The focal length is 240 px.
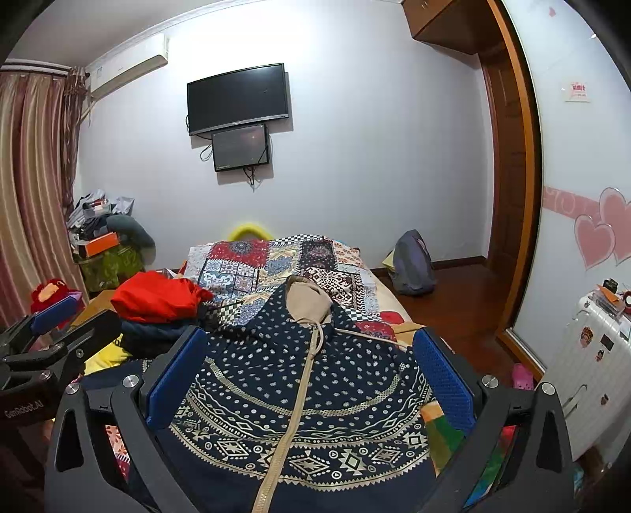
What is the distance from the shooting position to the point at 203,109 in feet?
4.43

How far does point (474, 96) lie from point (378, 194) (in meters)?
1.36

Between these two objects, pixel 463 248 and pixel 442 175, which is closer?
pixel 442 175

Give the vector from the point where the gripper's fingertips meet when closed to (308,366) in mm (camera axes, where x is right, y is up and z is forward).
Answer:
(0, -172, 326)

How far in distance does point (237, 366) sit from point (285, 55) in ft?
6.18

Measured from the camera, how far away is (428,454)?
0.22 metres

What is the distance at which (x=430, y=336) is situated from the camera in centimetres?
9.6

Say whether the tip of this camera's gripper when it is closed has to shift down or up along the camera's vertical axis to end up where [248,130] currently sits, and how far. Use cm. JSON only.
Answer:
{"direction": "up", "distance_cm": 92.3}

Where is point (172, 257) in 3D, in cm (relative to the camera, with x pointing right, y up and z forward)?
(-113.4, 4.2, 182.1)

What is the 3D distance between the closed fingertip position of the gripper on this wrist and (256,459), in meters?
0.21

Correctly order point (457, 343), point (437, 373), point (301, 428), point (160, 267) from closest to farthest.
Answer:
point (437, 373) < point (301, 428) < point (457, 343) < point (160, 267)

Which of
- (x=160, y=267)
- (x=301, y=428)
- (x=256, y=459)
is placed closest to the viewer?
(x=256, y=459)

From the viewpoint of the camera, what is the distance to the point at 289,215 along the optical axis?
1.75 m

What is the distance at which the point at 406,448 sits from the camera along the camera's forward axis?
23.8 cm

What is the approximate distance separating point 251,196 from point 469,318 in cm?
170.6

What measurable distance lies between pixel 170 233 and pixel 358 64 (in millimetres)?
1956

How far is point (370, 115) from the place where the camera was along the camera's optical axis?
1.48 m

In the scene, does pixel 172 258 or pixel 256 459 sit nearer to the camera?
pixel 256 459

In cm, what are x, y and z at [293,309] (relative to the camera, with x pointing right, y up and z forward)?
(-3.7, -12.4, 63.1)

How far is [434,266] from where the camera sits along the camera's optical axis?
192.0 cm

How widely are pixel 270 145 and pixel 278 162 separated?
139 millimetres

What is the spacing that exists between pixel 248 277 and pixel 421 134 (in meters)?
1.62

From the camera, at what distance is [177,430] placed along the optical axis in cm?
24.8

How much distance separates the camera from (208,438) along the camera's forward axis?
0.24 metres

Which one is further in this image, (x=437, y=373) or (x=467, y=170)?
(x=467, y=170)

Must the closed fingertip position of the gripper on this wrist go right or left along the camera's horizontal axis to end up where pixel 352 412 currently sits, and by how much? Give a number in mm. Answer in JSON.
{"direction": "right", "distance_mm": 71}

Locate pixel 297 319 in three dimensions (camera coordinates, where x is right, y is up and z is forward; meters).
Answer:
(-0.025, -0.142, 0.596)
